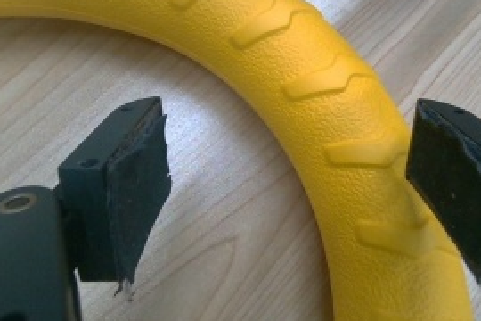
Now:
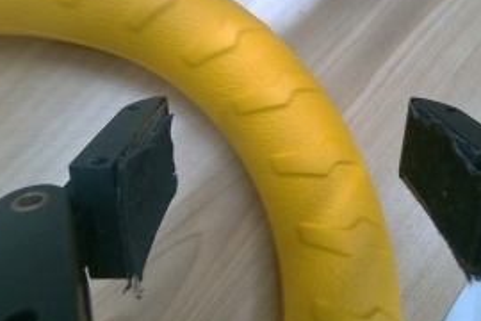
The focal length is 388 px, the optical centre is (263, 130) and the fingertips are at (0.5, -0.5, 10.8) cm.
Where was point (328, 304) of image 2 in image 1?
[394, 315]
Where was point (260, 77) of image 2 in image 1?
[315, 60]
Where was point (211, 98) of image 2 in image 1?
[257, 83]
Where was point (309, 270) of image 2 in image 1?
[368, 275]
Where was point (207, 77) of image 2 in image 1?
[255, 60]
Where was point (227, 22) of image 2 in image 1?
[278, 2]
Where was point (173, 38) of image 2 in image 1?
[220, 17]
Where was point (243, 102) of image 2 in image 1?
[295, 86]
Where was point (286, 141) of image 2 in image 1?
[342, 129]
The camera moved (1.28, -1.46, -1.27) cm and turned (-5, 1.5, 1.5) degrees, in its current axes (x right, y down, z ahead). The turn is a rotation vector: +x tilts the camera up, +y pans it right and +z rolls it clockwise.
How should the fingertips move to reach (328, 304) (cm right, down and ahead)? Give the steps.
Same point in image 1: (394, 315)
Lens distortion: small
With the camera's turn undone = (394, 315) rotated by (5, -1.5, -1.5) degrees = (382, 271)
Shift in x = 382 − 328 = 54 px
Pixels from centre = 382 − 263 = 119 px
Depth = (focal length × move right − pixels from centre × move ahead) / shift = (388 × 1.28 − 119 × (-1.27)) / 54 = (496.64 − (-151.13)) / 54 = 647.77 / 54 = 12.0 cm
Right of the camera = (x − centre x) × depth / focal length = (328 − 263) × 12.0 / 388 = 2.0 cm
Down from the camera = (y − centre y) × depth / focal length = (304 − 130) × 12.0 / 388 = 5.4 cm
Offset = (right, down, depth) − fingertips = (2.0, 5.4, 12.0) − (0.5, -0.5, 10.8) = (1.5, 5.9, 1.2) cm
Is that point where the fingertips would close? no
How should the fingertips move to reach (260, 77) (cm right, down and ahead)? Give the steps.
Same point in image 1: (315, 60)
Lens distortion: small
With the camera's turn undone = (315, 60) rotated by (5, -1.5, -1.5) degrees = (303, 23)
Shift in y = 23 − 77 = -54 px
Pixels from centre = 23 − 130 = -107 px
Depth = (focal length × move down − pixels from centre × move ahead) / shift = (388 × (-1.46) − (-107) × (-1.27)) / (-54) = (-566.48 − 135.89) / (-54) = -702.37 / (-54) = 13.0 cm
Right of the camera = (x − centre x) × depth / focal length = (260 − 263) × 13.0 / 388 = -0.1 cm
Down from the camera = (y − centre y) × depth / focal length = (77 − 130) × 13.0 / 388 = -1.8 cm
Offset = (right, down, depth) − fingertips = (-0.1, -1.8, 13.0) − (0.5, -0.5, 10.8) = (-0.6, -1.3, 2.2) cm
Is that point where the fingertips would close? no
